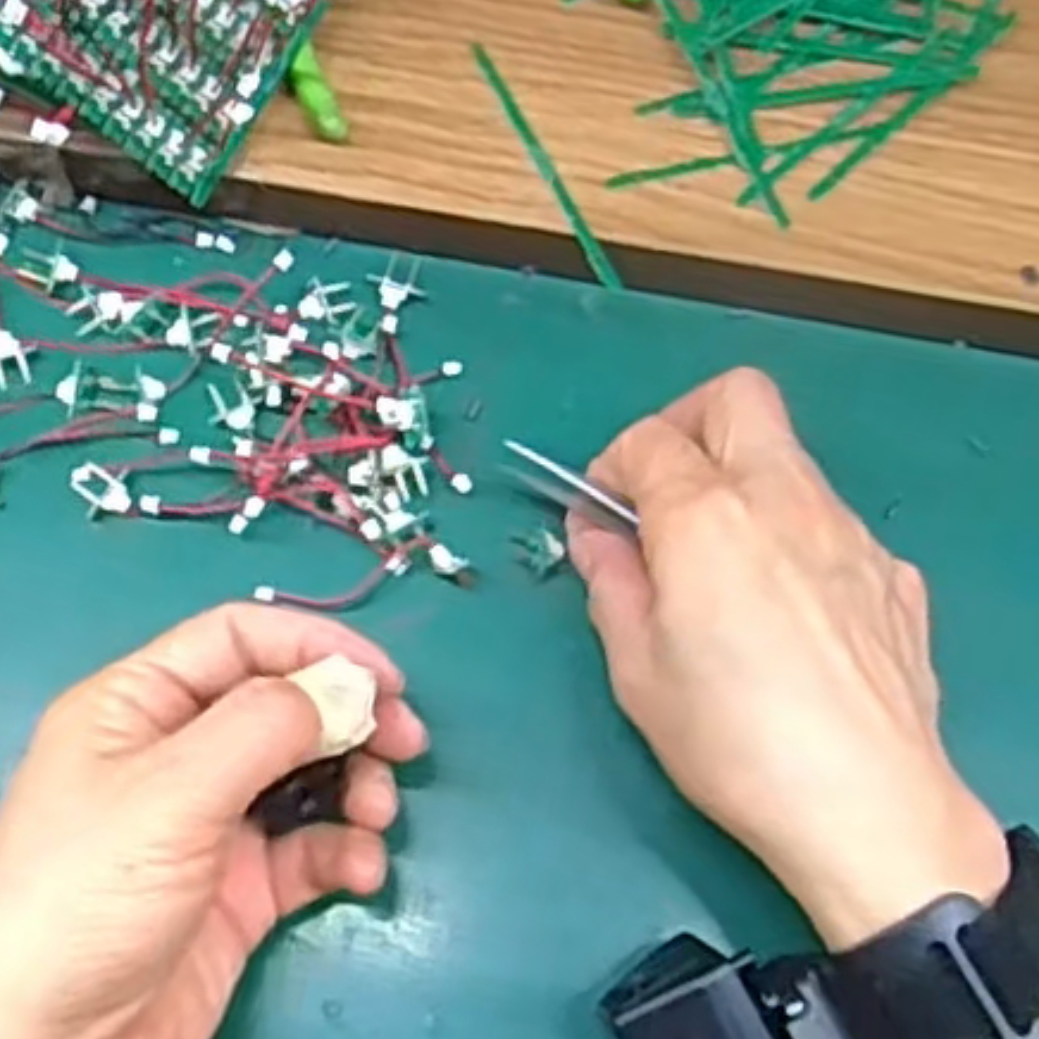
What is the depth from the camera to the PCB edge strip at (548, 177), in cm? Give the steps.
Opposite edges: (478, 44), (613, 290)
Actual size across the line of sight: about 7.9 cm
Size in pixels = sqrt((613 - 478)^2 + (290 - 44)^2) = 281 px
Focal length: about 1450 px
Distance from the camera = focal length * actual size / size in pixels = 1450 * 7.9 / 281 = 40.8 cm
